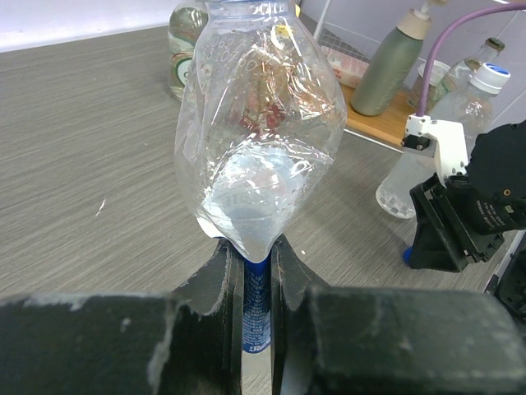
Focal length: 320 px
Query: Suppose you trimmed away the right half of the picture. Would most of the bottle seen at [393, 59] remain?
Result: No.
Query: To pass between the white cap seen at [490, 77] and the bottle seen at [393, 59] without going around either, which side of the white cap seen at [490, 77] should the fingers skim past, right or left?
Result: Left.
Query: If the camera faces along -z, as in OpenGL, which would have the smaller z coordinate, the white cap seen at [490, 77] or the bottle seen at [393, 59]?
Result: The bottle.
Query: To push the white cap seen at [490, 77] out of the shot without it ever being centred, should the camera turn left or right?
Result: Left.
